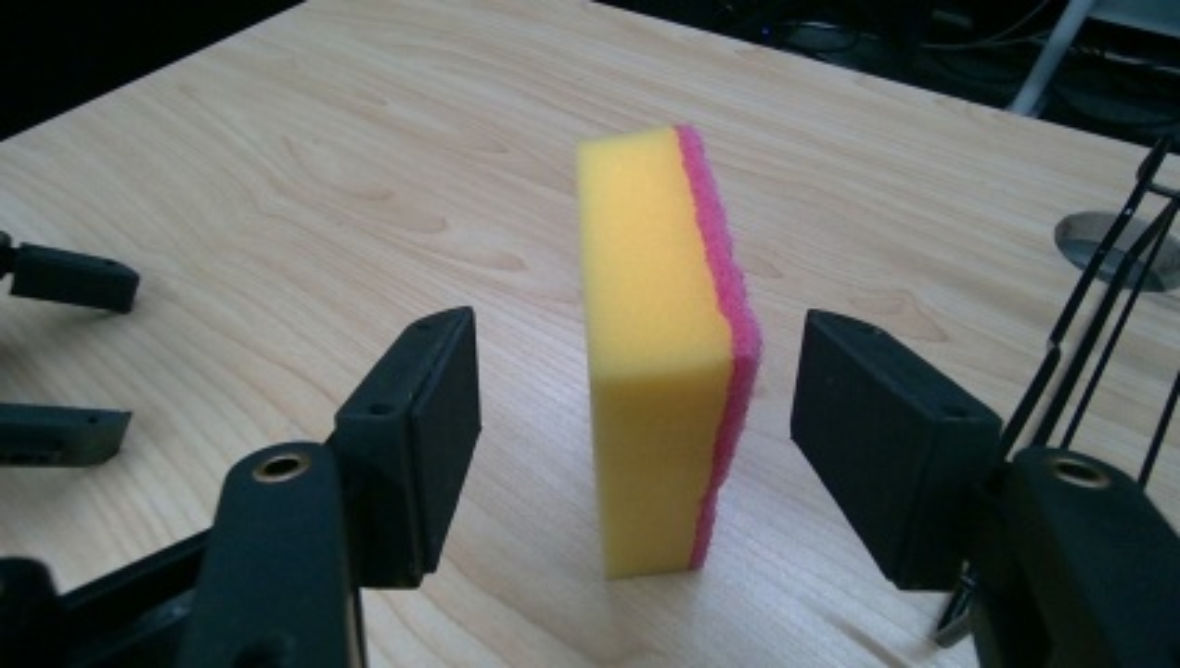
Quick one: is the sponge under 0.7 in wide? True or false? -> false
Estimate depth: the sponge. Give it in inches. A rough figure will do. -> 4 in
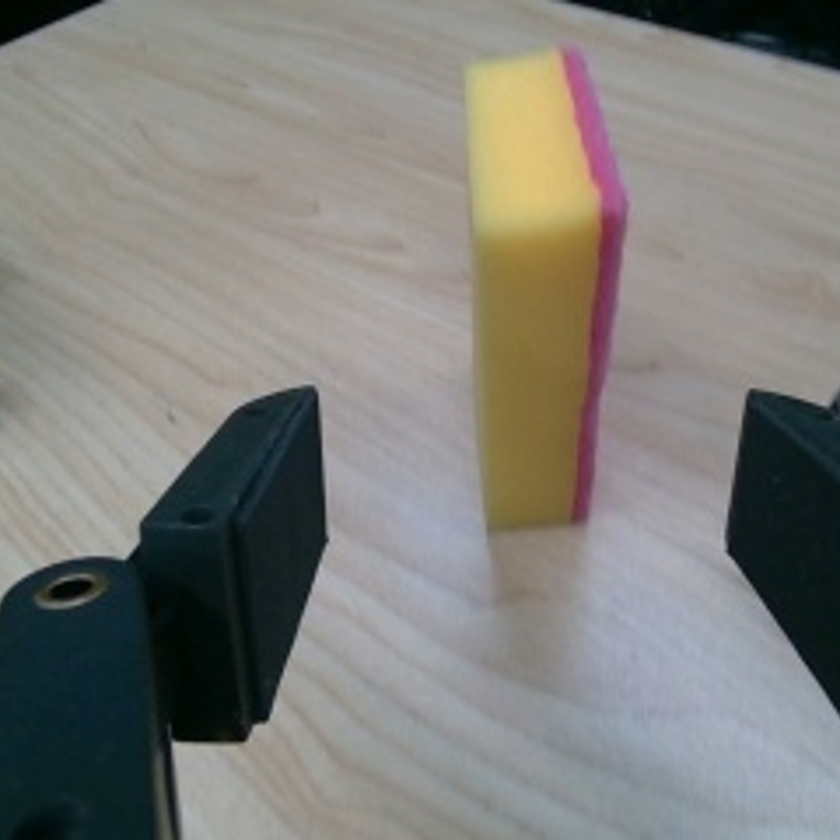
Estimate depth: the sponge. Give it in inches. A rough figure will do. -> 6 in
